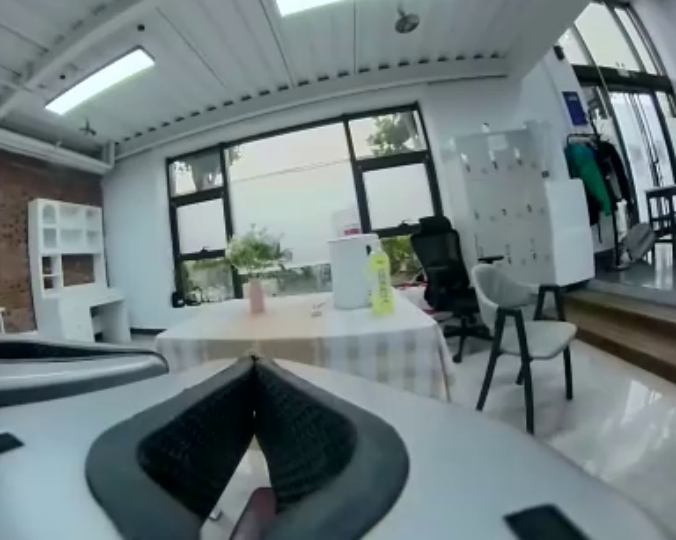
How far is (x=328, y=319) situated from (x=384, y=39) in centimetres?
274.2

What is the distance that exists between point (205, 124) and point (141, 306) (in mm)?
2635

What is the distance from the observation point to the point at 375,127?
3071 mm

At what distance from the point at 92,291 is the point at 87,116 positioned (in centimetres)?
222.9

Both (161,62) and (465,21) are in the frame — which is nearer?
(161,62)

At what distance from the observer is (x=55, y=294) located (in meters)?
1.831

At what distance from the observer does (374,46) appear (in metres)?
2.190

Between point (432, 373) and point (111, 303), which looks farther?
point (111, 303)

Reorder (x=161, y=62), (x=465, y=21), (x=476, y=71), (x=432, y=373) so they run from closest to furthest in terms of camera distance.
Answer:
(x=432, y=373)
(x=161, y=62)
(x=465, y=21)
(x=476, y=71)

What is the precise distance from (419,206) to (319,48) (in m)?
2.037

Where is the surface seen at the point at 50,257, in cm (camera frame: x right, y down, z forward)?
(-328.2, -2.7, 191.9)

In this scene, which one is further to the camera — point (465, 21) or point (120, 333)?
point (120, 333)

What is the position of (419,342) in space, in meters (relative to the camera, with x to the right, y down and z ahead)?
(0.205, 0.178, 0.676)

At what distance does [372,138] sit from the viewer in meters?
3.085

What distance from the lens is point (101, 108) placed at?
1814mm

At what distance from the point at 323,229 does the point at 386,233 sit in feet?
2.449

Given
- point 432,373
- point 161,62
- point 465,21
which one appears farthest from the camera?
point 465,21

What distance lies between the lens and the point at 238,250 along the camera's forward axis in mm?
935

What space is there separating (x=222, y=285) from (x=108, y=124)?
265.2cm

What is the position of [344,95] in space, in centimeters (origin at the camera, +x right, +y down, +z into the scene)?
(17.0, -202.0, 277.2)

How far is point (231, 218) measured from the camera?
316.3 centimetres

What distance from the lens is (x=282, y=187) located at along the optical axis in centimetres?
314.6

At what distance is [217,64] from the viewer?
187.4cm
